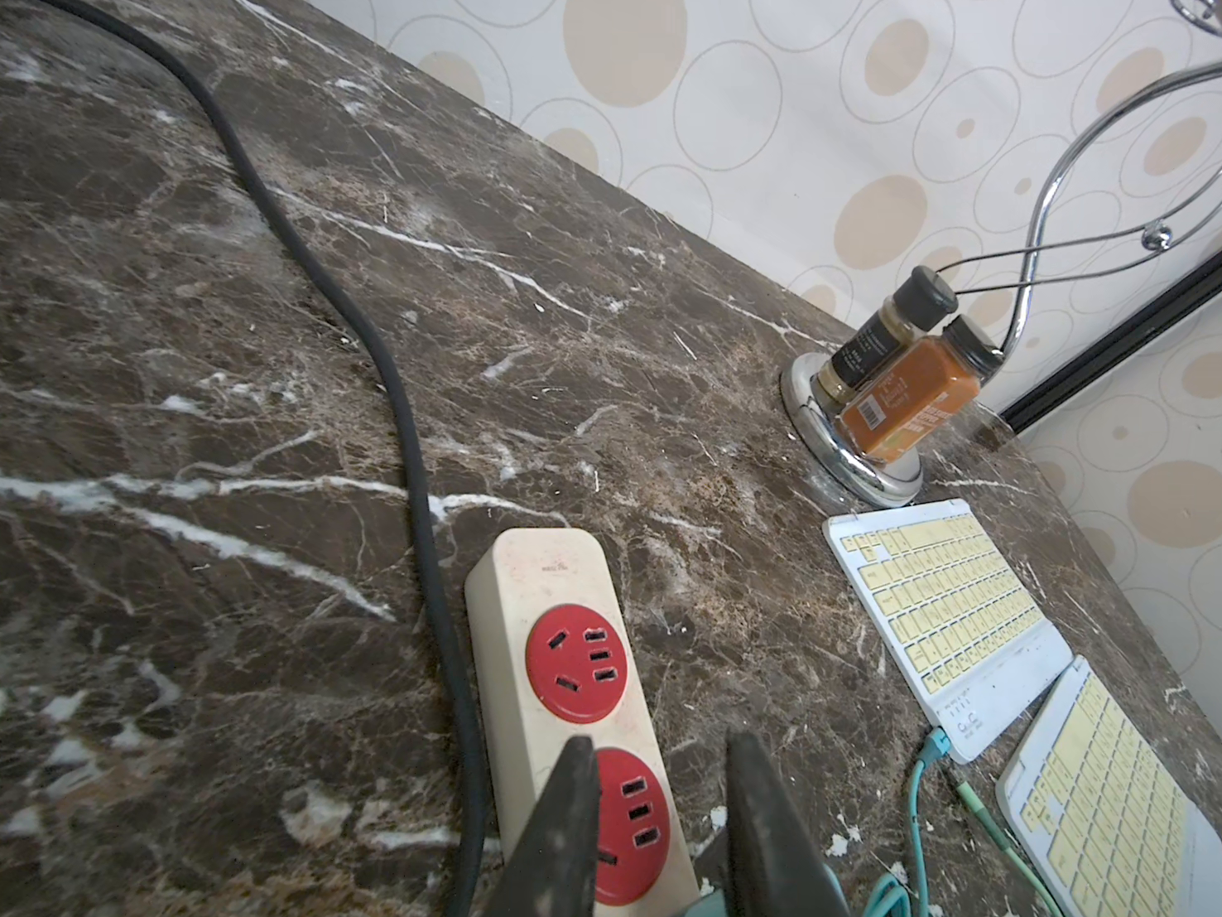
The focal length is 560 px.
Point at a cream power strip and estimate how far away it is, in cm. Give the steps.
Pixel: (557, 673)
Opposite edges: (490, 760), (649, 716)
Size in the image = sqrt((649 - 490)^2 + (760 - 716)^2) = 165 px
True size: about 5.2 cm
Depth = focal length * true size / size in the image = 560 * 5.2 / 165 = 17.6 cm
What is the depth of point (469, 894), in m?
0.15
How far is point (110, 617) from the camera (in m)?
0.15
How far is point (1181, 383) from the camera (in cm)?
73.3
